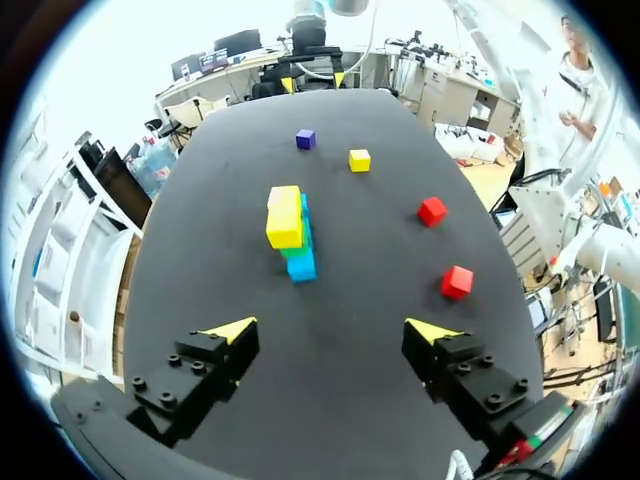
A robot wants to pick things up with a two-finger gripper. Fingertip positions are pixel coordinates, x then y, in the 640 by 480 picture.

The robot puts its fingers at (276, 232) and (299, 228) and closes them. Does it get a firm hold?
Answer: No

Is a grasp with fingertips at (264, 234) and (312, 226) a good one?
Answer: Yes

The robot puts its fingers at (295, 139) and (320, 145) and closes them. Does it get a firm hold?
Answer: Yes

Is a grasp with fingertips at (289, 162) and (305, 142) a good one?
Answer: No

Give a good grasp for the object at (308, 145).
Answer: [[298, 152], [317, 136]]

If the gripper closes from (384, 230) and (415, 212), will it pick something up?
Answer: No

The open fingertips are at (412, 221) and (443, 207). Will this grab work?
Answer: Yes

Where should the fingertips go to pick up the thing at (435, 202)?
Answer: [[417, 205], [444, 226]]

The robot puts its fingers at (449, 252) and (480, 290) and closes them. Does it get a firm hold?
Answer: No

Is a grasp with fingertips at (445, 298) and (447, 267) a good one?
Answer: Yes

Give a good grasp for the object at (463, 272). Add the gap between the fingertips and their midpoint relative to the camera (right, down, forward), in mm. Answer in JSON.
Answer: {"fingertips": [[430, 292], [474, 279]], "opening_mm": 80, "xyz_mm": [167, 55, 243]}

